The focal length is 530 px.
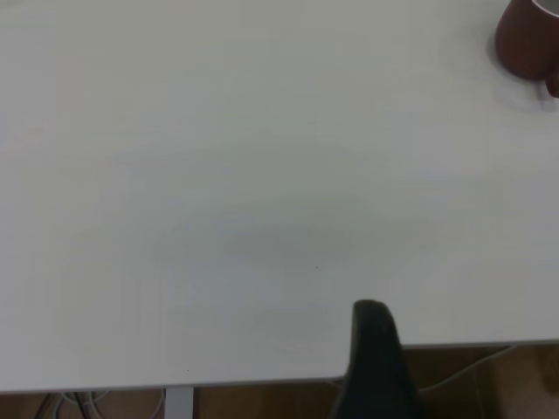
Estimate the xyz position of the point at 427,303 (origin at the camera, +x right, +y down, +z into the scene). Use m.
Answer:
(0.125, 0.077, 0.471)

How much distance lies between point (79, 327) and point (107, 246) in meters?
0.076

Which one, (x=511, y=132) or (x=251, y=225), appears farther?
(x=511, y=132)

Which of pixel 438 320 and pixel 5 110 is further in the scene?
pixel 5 110

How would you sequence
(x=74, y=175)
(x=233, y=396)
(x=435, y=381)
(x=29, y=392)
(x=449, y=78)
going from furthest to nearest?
1. (x=435, y=381)
2. (x=233, y=396)
3. (x=449, y=78)
4. (x=74, y=175)
5. (x=29, y=392)

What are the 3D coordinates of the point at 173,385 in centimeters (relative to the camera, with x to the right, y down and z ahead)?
(-9.2, 14.0, 44.4)

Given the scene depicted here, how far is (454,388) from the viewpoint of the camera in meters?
1.208

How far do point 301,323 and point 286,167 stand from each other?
0.514 feet

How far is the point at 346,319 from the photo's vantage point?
0.114 metres

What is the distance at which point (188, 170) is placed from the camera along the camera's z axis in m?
0.527

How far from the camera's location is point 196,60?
583 millimetres

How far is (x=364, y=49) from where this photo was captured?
59.0 centimetres

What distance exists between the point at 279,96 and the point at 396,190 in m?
0.160

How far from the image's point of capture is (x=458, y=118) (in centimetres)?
55.3

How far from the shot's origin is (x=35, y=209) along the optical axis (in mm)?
508

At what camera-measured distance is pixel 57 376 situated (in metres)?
0.446

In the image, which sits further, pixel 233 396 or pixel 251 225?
pixel 233 396

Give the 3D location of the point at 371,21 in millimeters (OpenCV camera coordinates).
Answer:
(97, -220, 608)

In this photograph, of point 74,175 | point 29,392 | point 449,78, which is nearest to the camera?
point 29,392

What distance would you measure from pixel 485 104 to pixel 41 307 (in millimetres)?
472

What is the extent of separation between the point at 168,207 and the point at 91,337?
0.134 metres

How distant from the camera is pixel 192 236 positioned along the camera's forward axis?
0.497 meters

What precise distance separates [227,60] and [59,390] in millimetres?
364
